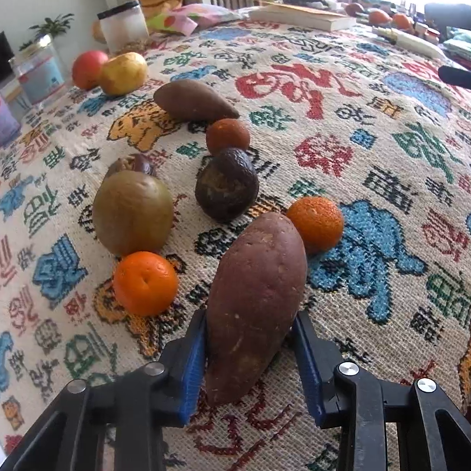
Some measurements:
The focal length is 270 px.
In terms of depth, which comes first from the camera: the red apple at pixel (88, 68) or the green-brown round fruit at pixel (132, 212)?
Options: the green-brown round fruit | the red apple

the green-brown round fruit

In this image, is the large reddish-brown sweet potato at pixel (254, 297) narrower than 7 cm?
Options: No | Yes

Yes

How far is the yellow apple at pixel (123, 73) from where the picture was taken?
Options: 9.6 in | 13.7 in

9.6 in

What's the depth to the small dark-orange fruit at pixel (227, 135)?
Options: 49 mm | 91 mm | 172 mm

172 mm

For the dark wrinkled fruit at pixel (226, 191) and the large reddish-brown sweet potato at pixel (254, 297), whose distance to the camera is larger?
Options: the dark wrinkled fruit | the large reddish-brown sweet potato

the dark wrinkled fruit

